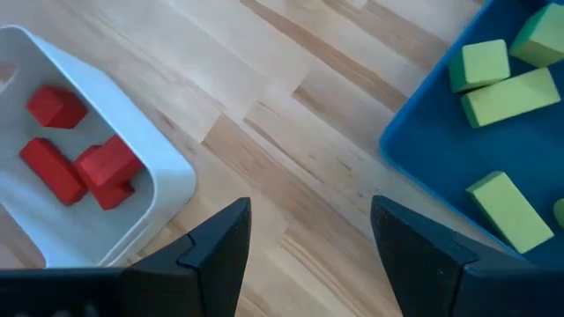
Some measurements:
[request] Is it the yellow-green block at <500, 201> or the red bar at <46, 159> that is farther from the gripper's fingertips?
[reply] the red bar
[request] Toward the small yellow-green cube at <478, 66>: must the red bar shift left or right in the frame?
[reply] right
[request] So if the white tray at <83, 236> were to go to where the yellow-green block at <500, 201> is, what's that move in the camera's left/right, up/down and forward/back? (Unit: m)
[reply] right 0.374 m, then up 0.043 m, then back 0.055 m
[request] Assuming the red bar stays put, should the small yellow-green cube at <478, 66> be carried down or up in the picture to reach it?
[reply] down
